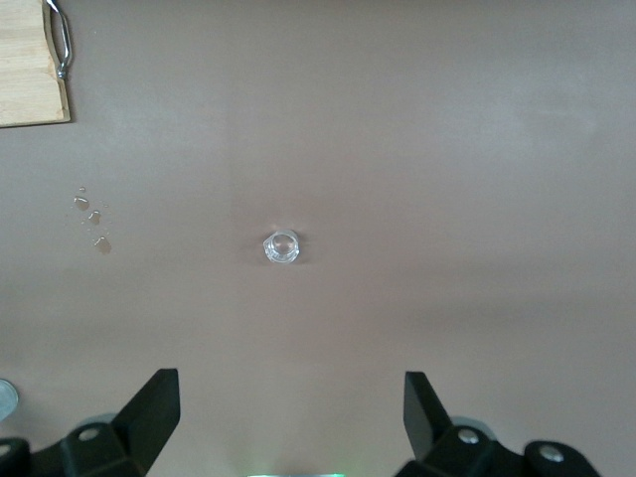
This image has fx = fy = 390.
Q1. Distance of point (81,292) from the lens? Reply in plain English.
A1. 631 millimetres or so.

Q2. What's the camera depth reading for point (296,71)? Reply in plain English.
A2. About 580 millimetres.

Q3. Along the viewing direction, how far away is point (592,29)? Reply in plain English.
A3. I'd estimate 575 millimetres.

Q4. If you stretched a string from point (385,179) straight to point (592,29), how long would it be? Reply in plain English.
A4. Estimated: 381 millimetres.

Q5. What depth does the camera see point (212,106) at? Reply in plain English.
A5. It's 587 millimetres away.

Q6. Estimate the camera's range to point (385,179). Reply in plain English.
A6. It's 608 millimetres away.

Q7. I'd like the distance from the camera to point (209,250). Reply in plain English.
A7. Close to 623 millimetres.

